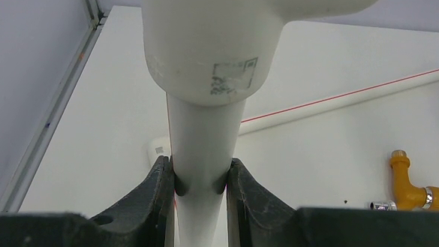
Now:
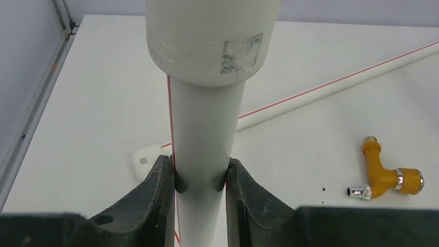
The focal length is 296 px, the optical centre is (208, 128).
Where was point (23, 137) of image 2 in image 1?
[48, 125]
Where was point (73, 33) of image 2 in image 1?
[101, 24]
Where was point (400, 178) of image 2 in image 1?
[429, 197]
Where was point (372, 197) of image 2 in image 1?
hidden
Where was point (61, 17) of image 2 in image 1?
[90, 7]
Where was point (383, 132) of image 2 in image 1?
[413, 146]
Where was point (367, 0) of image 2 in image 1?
[405, 5]
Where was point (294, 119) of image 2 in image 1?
[319, 126]
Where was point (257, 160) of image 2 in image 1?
[278, 166]
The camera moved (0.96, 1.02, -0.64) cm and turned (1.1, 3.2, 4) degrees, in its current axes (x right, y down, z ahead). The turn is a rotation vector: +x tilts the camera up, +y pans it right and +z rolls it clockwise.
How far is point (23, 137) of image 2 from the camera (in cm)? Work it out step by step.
Match in image 1: (48, 125)
Lens distortion: small
With the camera's turn undone = (48, 125) rotated by (-1.1, -3.2, -4) degrees = (26, 143)
Shift in y = 143 - 137 = 6 px, too small to triangulate
Estimated depth ≈ 51.4 cm
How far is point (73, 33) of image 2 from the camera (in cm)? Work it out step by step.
Match in image 1: (101, 24)
Lens distortion: small
With the camera's turn undone = (101, 24) rotated by (-1.1, -3.2, -4) degrees = (76, 36)
Shift in x = 76 - 73 = 3 px, too small to triangulate
Estimated depth ≈ 67.7 cm
